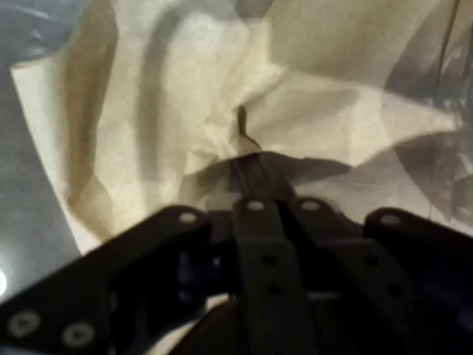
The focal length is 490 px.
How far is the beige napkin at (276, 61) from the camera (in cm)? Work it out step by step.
True span ≈ 14.6 cm
Endpoints: (16, 86), (467, 43)
Span in the image = √((467 - 16)² + (86 - 43)²) = 453 px
Distance from the camera = focal length × true span / span in the image = 490 × 14.6 / 453 = 15.8 cm
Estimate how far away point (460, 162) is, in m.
0.17
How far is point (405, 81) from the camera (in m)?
0.16
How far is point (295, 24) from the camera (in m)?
0.15
